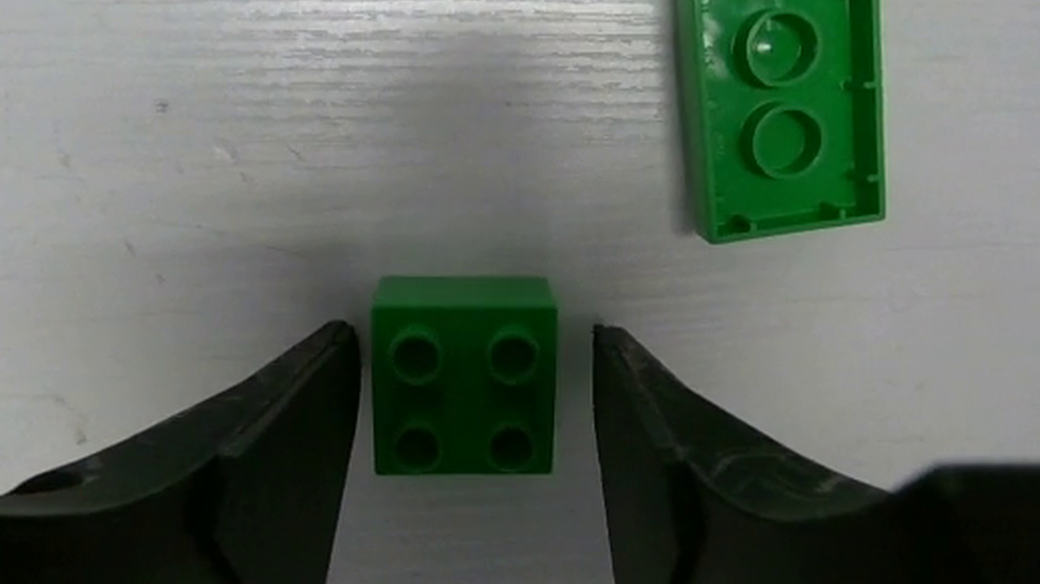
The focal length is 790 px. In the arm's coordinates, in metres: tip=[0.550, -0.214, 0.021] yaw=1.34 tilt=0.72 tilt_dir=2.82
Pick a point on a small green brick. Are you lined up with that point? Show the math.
Small green brick: pixel (464, 372)
Spot straight below the gripper: (472, 342)
Gap right in the picture ~ -0.002 m
Gap up in the picture ~ 0.000 m
Picture right, in the arm's axes = (cos(yaw), sin(yaw)) = (cos(1.34), sin(1.34)) = (0.229, 0.973)
Picture up, in the arm's axes = (-sin(yaw), cos(yaw)) = (-0.973, 0.229)
Move = gap right * picture right + gap up * picture up = -0.002 * (0.229, 0.973) + 0.000 * (-0.973, 0.229) = (0.000, -0.002) m
Goal = tip + move = (0.550, -0.214) + (0.000, -0.002) = (0.550, -0.216) m
Length of the move = sqrt(0.000**2 + (-0.002)**2) = 0.002 m
Lined up (within 0.02 m)? 0.002 < 0.02, so yes
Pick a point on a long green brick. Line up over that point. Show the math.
Long green brick: pixel (775, 37)
Spot straight below the gripper: (472, 342)
Gap right in the picture ~ 0.053 m
Gap up in the picture ~ 0.056 m
Picture right, in the arm's axes = (cos(yaw), sin(yaw)) = (cos(1.34), sin(1.34)) = (0.229, 0.973)
Picture up, in the arm's axes = (-sin(yaw), cos(yaw)) = (-0.973, 0.229)
Move = gap right * picture right + gap up * picture up = 0.053 * (0.229, 0.973) + 0.056 * (-0.973, 0.229) = (-0.042, 0.064) m
Goal = tip + move = (0.550, -0.214) + (-0.042, 0.064) = (0.508, -0.150) m
Length of the move = sqrt((-0.042)**2 + 0.064**2) = 0.077 m
Lined up before the move (within 0.02 m)? 0.077 >= 0.02, so no
